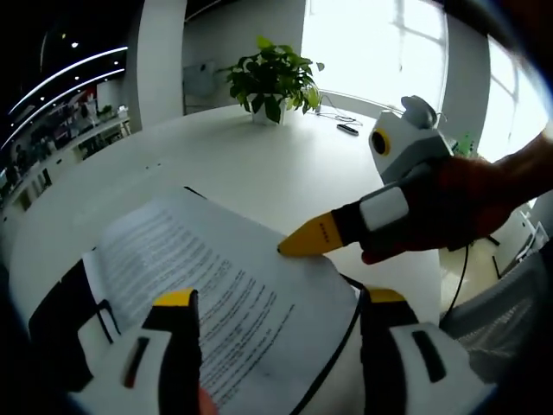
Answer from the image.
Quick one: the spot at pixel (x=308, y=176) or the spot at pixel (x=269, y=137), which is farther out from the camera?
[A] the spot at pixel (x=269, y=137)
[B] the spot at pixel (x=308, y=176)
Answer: A
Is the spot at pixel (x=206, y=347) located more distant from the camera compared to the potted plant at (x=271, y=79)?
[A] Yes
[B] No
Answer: B
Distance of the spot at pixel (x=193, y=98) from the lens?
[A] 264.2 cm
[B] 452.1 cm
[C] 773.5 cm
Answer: A
